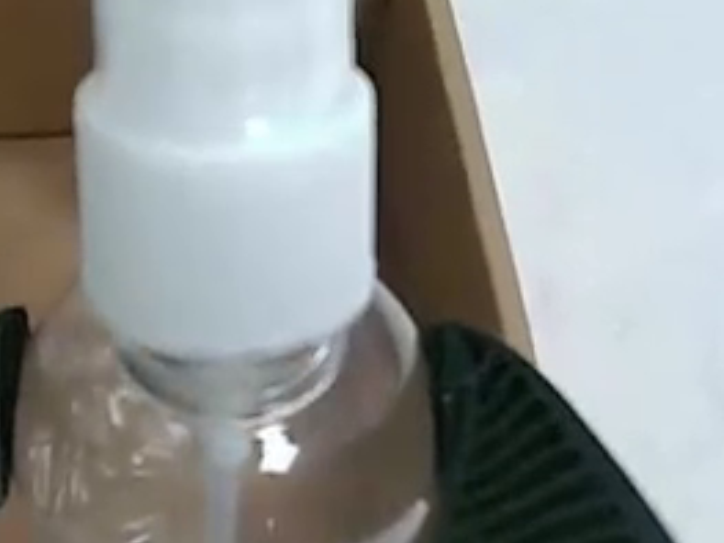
Prompt: Camera distance of point (26, 161)? [centimetres] Digits only.
Response: 24.5

Prompt: What is the distance between the camera and point (708, 478)? [centimetres] Digits only.
Response: 22.3

Prompt: Which object lies further away from the lens, point (312, 395) or point (612, 1)?
Response: point (612, 1)

Prompt: How far from the camera would you say point (384, 53) is? [centimetres] Digits only.
Response: 21.9

Prompt: How far is point (538, 235) from where the picture was taken? [centimetres] Digits only.
Response: 24.6

Prompt: If you stretched a string from point (708, 478) straight to point (612, 1), how long would it be? [centimetres] Digits only.
Response: 11.1

Prompt: Please report the distance between the lens and point (532, 315). [centimetres] Digits only.
Response: 23.7

